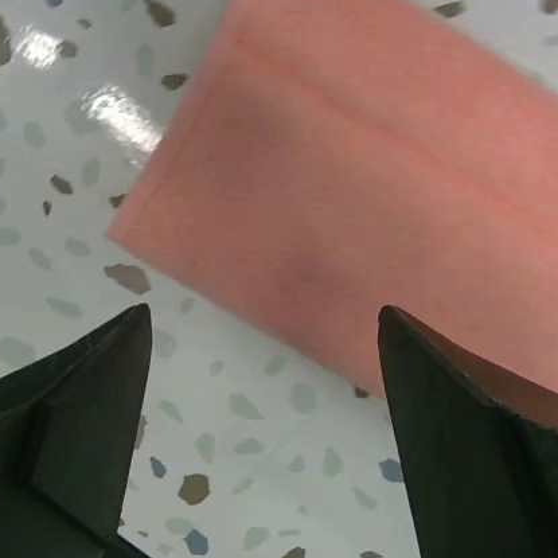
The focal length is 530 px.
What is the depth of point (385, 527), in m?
0.250
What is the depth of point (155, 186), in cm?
21.4
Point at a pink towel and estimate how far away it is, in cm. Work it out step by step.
Position in the image: (355, 163)
Edge pixels: (360, 385), (534, 82)
Span in the image = √((534 − 360)² + (385 − 82)²) = 349 px
Physical span ≈ 13.7 cm
Depth = focal length × physical span / span in the image = 530 × 13.7 / 349 = 20.8 cm
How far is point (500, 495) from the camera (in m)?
0.072
